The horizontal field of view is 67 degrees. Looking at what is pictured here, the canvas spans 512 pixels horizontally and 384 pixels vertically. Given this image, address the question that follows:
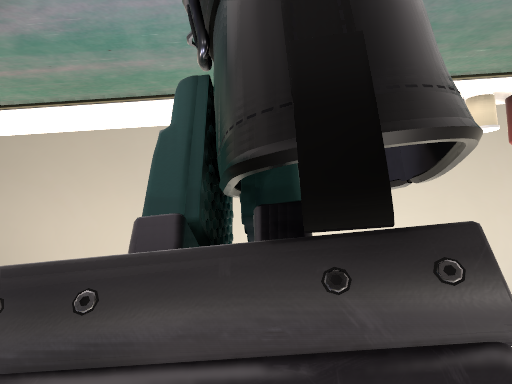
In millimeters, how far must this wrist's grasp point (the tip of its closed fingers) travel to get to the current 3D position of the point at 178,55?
689

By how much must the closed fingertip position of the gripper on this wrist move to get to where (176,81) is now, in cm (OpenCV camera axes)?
(-17.9, -23.4, 77.3)

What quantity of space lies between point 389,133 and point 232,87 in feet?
0.099

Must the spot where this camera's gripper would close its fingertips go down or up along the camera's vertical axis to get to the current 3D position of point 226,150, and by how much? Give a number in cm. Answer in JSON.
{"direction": "down", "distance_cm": 1.7}

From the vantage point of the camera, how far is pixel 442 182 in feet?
7.324

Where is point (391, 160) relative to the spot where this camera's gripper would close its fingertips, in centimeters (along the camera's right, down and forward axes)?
(5.0, 1.5, -0.5)

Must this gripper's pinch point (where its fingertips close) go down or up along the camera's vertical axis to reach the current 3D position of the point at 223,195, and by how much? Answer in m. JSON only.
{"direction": "down", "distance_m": 0.026}

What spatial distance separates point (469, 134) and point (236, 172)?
1.42 inches

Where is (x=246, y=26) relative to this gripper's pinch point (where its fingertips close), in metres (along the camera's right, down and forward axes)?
(0.005, -0.005, -0.059)

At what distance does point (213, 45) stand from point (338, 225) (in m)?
0.078

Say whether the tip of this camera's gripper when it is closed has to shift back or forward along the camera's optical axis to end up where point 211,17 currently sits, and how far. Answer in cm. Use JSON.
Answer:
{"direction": "back", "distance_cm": 3.5}

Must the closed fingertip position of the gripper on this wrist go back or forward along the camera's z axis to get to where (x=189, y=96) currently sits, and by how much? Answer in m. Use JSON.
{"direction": "back", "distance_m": 0.021}

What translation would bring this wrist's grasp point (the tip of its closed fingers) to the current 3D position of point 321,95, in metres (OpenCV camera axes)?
(0.015, 0.012, -0.080)

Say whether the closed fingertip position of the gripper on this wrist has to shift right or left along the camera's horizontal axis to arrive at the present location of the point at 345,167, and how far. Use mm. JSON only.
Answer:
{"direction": "right", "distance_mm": 17}

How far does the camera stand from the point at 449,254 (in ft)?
0.206

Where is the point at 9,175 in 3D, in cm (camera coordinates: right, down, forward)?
(-147.6, -9.9, 230.8)

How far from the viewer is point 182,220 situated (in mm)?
82

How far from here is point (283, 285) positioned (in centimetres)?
6.4

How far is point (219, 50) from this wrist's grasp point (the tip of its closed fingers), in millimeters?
47

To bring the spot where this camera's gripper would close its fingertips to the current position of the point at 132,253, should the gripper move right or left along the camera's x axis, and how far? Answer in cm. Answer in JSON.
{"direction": "left", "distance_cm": 1.7}
